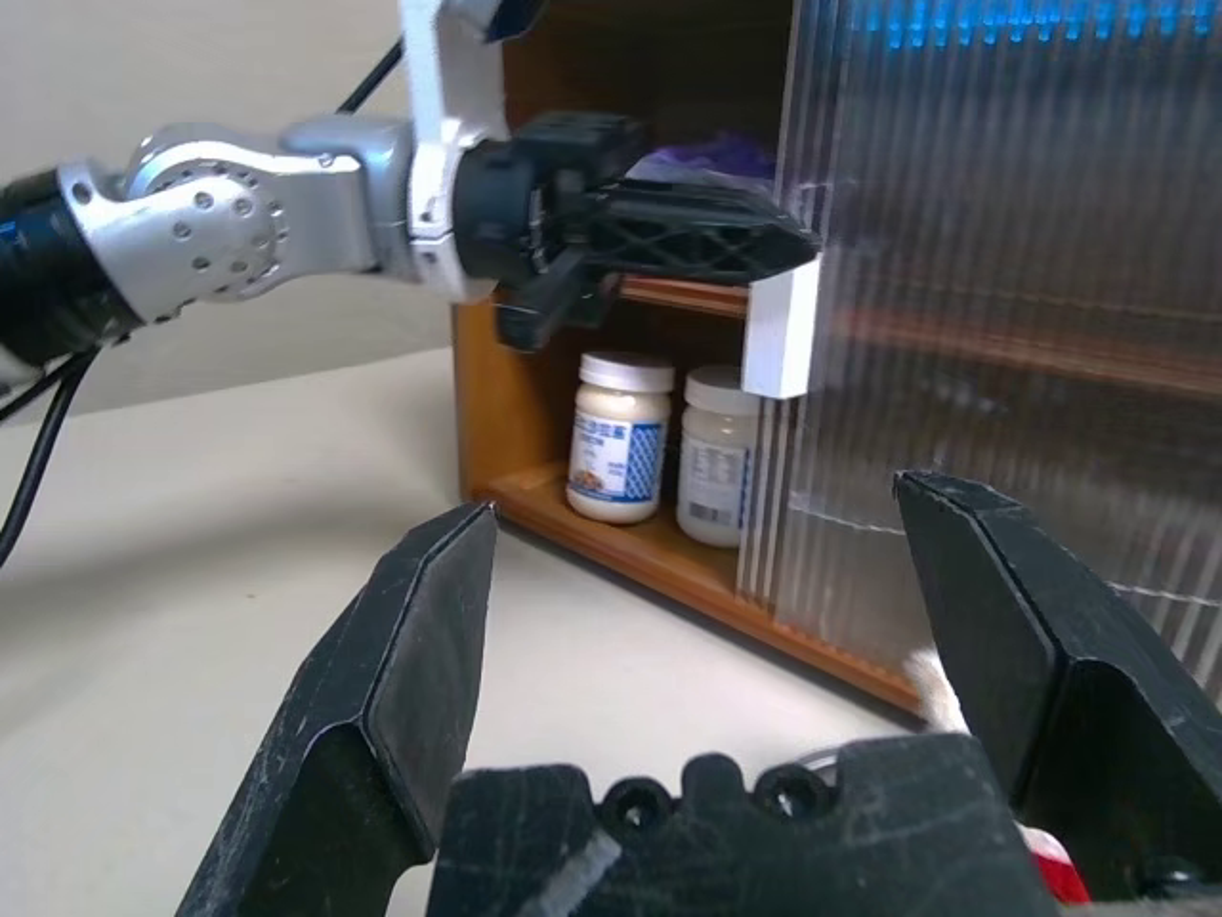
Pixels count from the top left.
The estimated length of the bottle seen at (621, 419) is 0.098 m.
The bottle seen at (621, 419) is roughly 0.054 m across.
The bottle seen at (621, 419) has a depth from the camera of 0.415 m.
